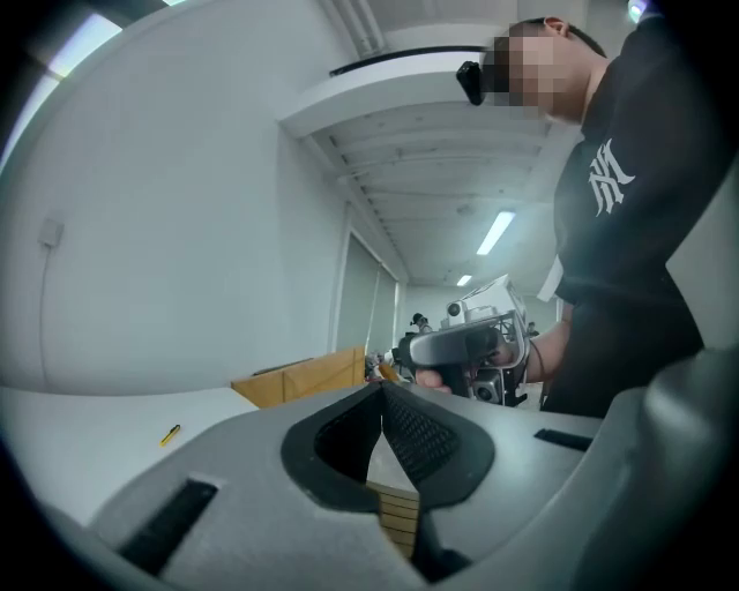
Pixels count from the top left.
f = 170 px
Let me know the depth of the spot at pixel (239, 333).
A) 130.8 centimeters B) 37.4 centimeters C) 86.2 centimeters D) 56.8 centimeters

C

Let me know the depth of the spot at pixel (284, 197).
A) 58.5 centimeters B) 31.9 centimeters C) 107.5 centimeters

C

Let me know the depth of the spot at pixel (378, 194).
A) 395.7 centimeters B) 193.2 centimeters

B

Let me know the depth of the spot at pixel (247, 376).
A) 89.7 centimeters B) 256.2 centimeters C) 151.6 centimeters

A

Let me know the depth of the spot at pixel (284, 200).
A) 107.6 centimeters B) 165.9 centimeters

A

Let me know the depth of the spot at pixel (349, 167).
A) 155.5 centimeters B) 80.2 centimeters C) 41.4 centimeters

A

I'd like the distance from the camera to the spot at pixel (426, 240).
A) 161.3 centimeters B) 865.3 centimeters C) 282.4 centimeters D) 494.3 centimeters

C

